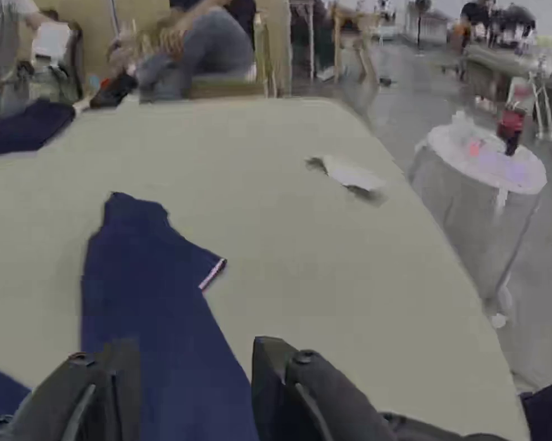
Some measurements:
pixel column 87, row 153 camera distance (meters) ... 0.544
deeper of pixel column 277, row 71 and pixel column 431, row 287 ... pixel column 277, row 71
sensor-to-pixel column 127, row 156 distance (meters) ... 0.535
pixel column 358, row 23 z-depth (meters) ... 2.458
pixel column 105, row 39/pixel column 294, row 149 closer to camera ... pixel column 294, row 149
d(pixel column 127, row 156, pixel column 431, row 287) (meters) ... 0.530
